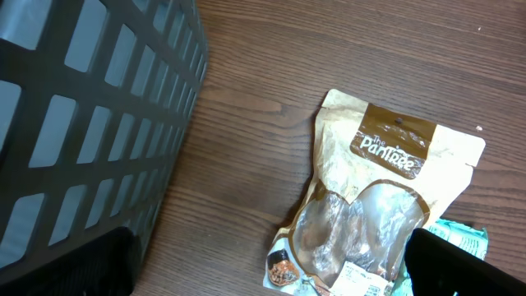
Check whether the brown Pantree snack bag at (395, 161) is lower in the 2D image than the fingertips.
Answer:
no
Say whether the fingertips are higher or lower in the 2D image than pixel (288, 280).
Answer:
higher
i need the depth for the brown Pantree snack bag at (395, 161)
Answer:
around 26.2 centimeters
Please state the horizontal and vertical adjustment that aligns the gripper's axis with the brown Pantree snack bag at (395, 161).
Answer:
right: 13.0 centimeters, then down: 5.4 centimeters
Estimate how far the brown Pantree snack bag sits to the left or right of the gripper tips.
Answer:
right: 13.0 centimeters
